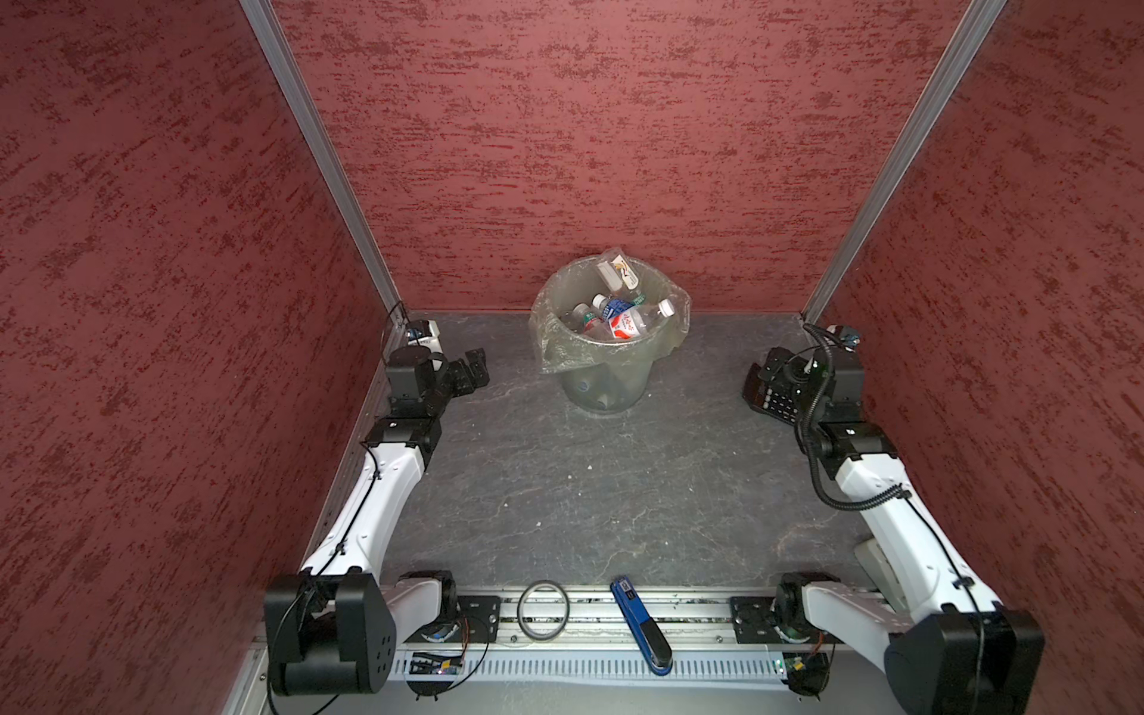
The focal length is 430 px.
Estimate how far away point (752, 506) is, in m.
0.891
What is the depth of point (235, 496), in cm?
69.6
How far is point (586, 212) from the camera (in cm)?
100.9
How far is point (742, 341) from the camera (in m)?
1.174
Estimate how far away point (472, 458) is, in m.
0.963
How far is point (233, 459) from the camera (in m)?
0.694
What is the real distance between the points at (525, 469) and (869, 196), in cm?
98.2
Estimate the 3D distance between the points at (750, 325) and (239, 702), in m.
1.317
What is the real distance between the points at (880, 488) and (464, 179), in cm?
93.7
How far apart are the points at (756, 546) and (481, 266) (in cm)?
91.3
